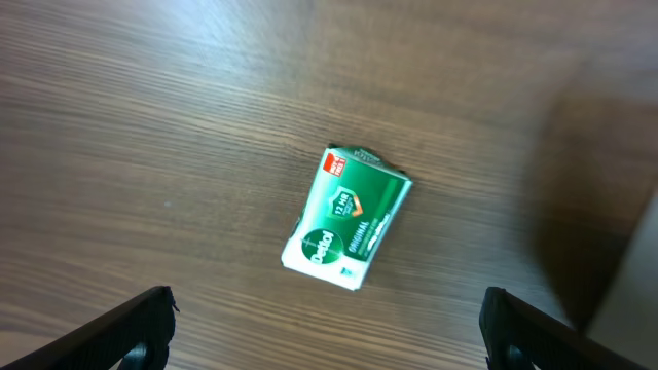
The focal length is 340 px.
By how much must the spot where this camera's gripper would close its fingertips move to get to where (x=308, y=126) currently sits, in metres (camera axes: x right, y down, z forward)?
(-0.012, -0.073, 0.126)

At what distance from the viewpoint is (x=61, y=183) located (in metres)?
0.247

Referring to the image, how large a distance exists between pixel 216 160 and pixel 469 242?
189 millimetres

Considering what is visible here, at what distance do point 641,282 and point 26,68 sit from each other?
45.5cm

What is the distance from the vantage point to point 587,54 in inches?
7.78

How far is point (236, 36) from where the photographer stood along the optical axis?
207 mm

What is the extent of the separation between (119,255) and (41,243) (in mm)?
64

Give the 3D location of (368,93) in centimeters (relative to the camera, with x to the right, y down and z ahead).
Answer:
(2.5, -5.9, 21.3)

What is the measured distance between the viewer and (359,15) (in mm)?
199

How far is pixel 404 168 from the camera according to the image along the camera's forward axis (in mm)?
226

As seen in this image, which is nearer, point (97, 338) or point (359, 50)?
point (97, 338)

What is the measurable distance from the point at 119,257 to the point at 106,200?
4.8 cm

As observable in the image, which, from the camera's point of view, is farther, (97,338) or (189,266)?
(189,266)

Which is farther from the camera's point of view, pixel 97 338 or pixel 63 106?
pixel 63 106

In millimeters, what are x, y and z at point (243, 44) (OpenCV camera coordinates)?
(-54, -89, 209)

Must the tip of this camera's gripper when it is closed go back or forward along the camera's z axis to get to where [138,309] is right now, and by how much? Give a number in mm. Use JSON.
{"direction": "back", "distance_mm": 17}

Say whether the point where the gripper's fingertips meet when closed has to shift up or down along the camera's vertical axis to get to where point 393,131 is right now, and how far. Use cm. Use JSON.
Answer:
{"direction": "up", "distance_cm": 7.0}

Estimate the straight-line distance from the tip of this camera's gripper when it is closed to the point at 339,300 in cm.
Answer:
17.7

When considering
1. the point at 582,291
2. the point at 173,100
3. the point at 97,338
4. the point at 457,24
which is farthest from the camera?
the point at 582,291

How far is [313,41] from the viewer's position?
0.674ft

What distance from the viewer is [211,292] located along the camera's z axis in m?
0.267

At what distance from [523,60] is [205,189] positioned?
226 millimetres

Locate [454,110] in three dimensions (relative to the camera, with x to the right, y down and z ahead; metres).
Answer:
(0.080, -0.048, 0.212)

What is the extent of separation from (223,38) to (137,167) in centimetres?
11.1

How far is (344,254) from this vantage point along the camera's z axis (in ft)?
0.718

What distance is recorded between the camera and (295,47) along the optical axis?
0.207 metres

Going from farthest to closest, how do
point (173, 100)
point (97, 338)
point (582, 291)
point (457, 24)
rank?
point (582, 291)
point (173, 100)
point (457, 24)
point (97, 338)
